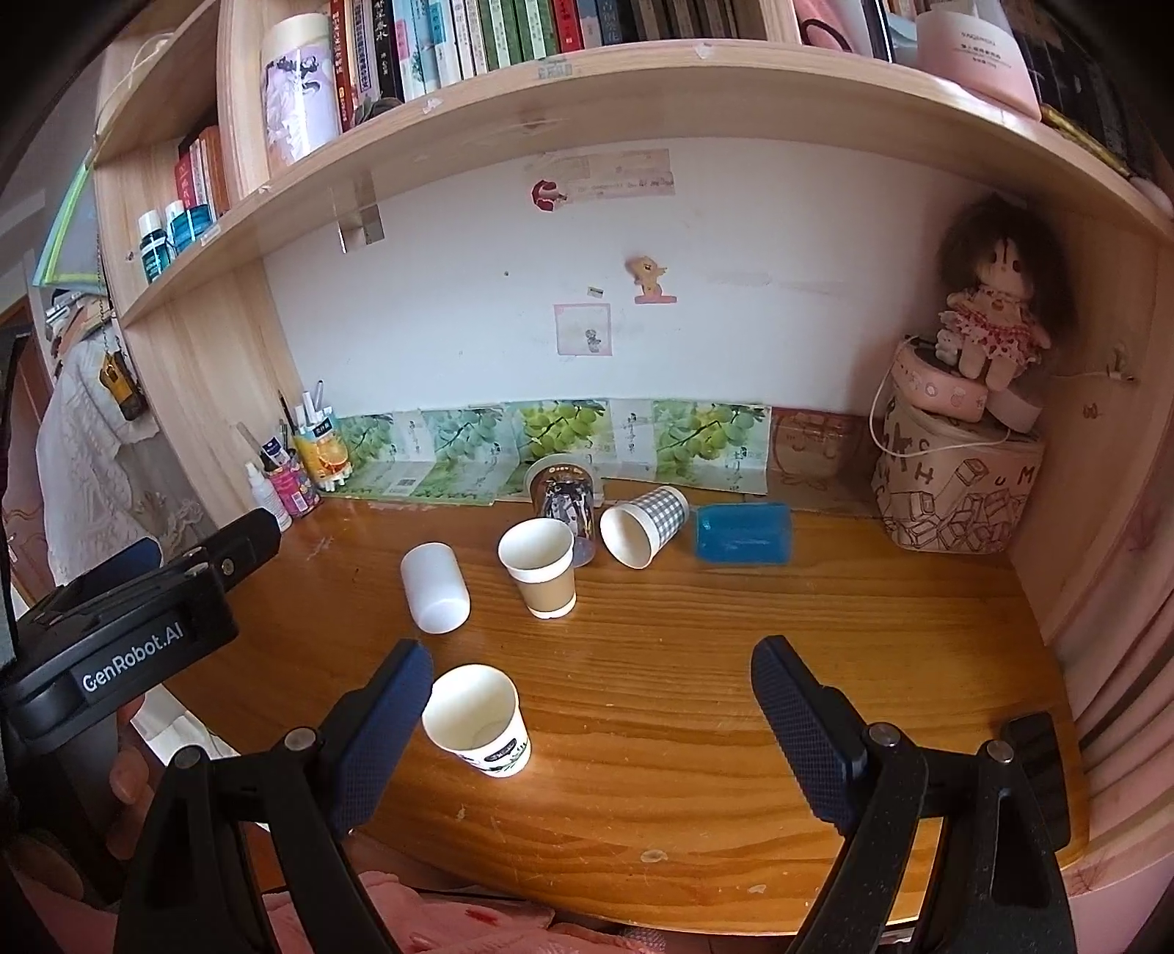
Which side of the white paper cup seen at x=434, y=584 needs a block so the printed cup seen at x=642, y=525 can't slide sideways into it, left or right, from the camera's view?

right

If the robot pushed the printed cup seen at x=642, y=525 sideways toward the white paper cup seen at x=434, y=584, would it push to the right or left, as seen by the camera?

left

